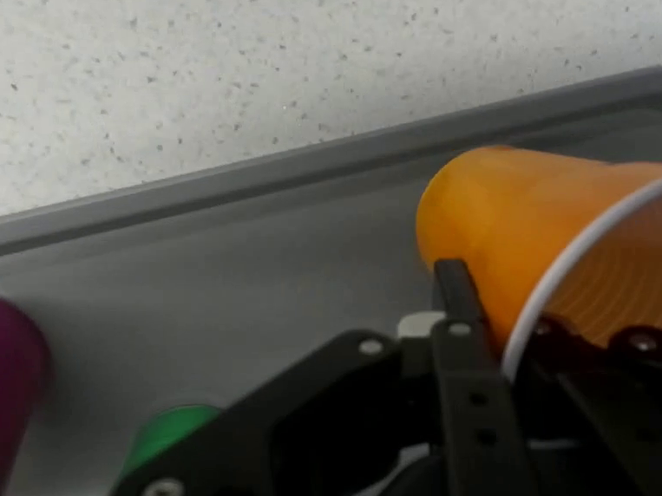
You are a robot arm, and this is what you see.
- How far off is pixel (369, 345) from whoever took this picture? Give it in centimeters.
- 12.2 centimeters
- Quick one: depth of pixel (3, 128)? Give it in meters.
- 0.252 meters
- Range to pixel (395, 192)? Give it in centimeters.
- 27.9 centimeters
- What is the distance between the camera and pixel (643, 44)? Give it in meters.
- 0.268 meters
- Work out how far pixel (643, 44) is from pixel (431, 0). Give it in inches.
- 3.8 inches
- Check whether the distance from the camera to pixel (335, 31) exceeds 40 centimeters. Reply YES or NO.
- NO
